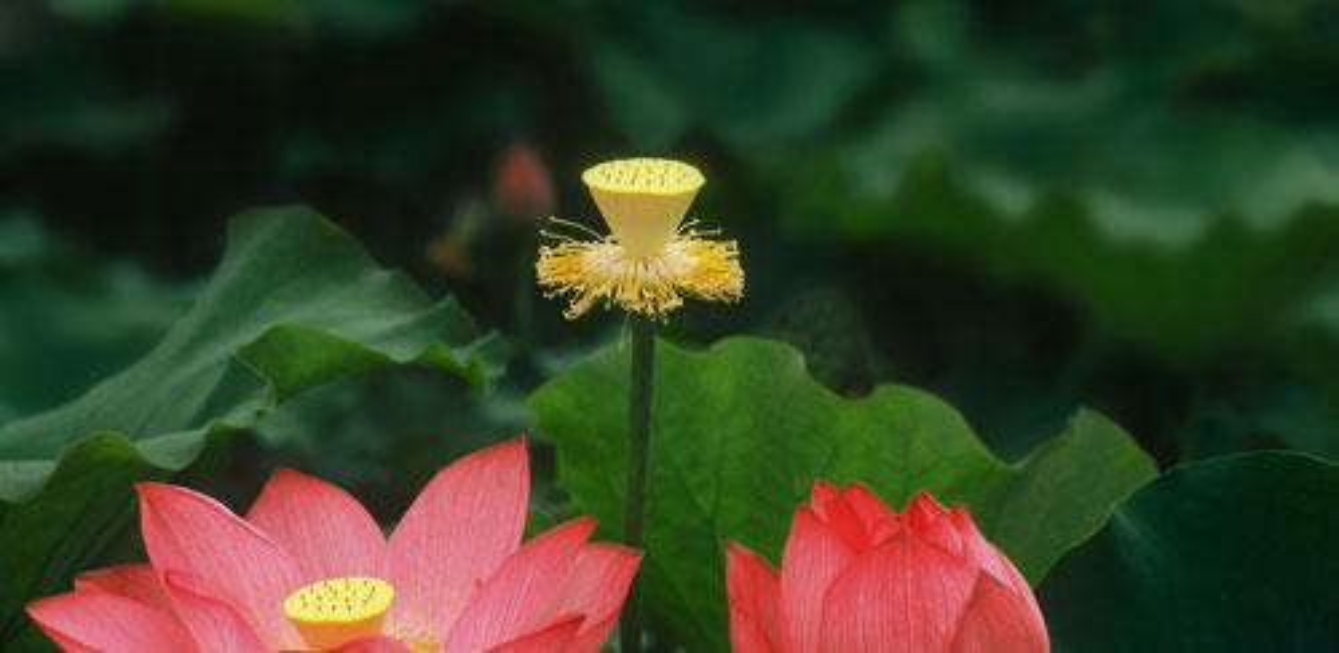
**Question:** Depth estimate for the pollen seen at x=641, y=274, please.
**Answer:** Approx. 116.6 centimeters.

**Question:** In three-dimensional space, how far apart are the pollen seen at x=641, y=274 and the yellow seed pod seen at x=644, y=199?
**Answer:** Approx. 2.4 centimeters.

**Question:** Distance of the yellow seed pod seen at x=644, y=199 from camera < 58 centimeters? Write 1 for yes and 0 for no.
**Answer:** 0

**Question:** How much extra depth does pixel x=1093, y=432 have over pixel x=909, y=541?
**Answer:** Approx. 22.0 centimeters.

**Question:** How far into the scene is the pink petal seen at x=456, y=536, counting from the camera?
**Answer:** Approx. 121.1 centimeters.

**Question:** Is it the case that pixel x=807, y=547 lies farther from the camera than pixel x=815, y=319? Write 1 for yes and 0 for no.
**Answer:** 0

**Question:** How far is pixel x=909, y=541 away from pixel x=815, y=319?
**Answer:** Approx. 47.0 centimeters.

